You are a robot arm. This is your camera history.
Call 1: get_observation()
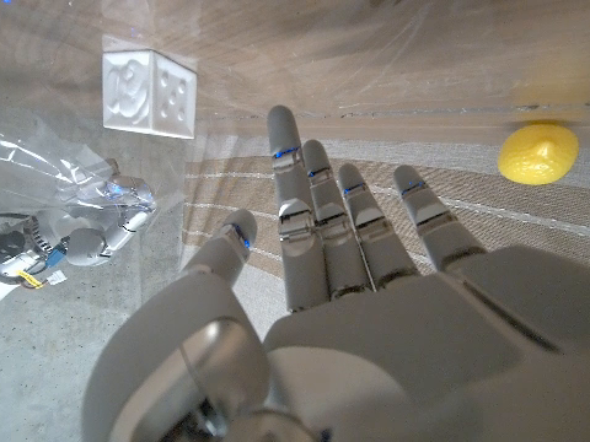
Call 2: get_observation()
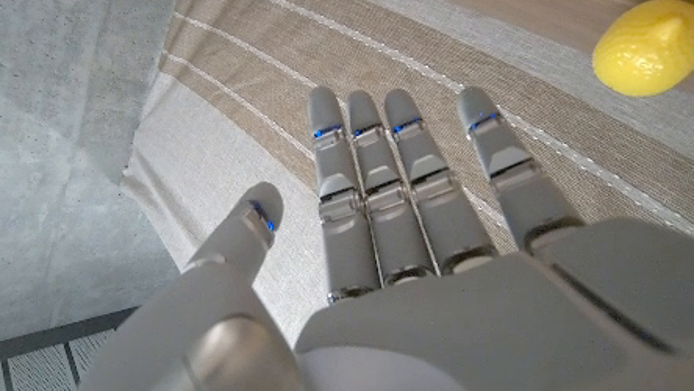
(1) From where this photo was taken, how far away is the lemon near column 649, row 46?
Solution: 257 millimetres.
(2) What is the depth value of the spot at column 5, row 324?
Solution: 1093 millimetres.
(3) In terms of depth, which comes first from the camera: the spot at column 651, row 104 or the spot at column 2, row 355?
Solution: The spot at column 651, row 104.
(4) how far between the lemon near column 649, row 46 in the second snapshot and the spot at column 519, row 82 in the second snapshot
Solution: 242 millimetres.
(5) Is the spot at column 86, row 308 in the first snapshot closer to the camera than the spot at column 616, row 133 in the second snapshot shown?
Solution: Nope.
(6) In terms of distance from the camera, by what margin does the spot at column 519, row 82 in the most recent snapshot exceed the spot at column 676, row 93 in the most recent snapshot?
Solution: 76 millimetres.
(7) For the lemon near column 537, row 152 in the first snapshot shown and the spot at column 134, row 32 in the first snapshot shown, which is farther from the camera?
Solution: The lemon near column 537, row 152 in the first snapshot shown.
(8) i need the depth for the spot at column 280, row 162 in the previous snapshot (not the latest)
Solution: 125 millimetres.
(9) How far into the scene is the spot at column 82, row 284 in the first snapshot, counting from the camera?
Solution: 929 millimetres.
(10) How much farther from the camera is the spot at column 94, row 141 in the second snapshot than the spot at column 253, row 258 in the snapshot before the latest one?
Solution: 180 millimetres.
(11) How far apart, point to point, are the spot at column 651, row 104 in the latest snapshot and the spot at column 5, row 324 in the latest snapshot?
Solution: 1775 millimetres.
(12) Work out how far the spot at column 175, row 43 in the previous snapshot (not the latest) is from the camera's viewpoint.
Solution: 188 millimetres.
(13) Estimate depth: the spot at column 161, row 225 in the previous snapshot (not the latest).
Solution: 1102 millimetres.
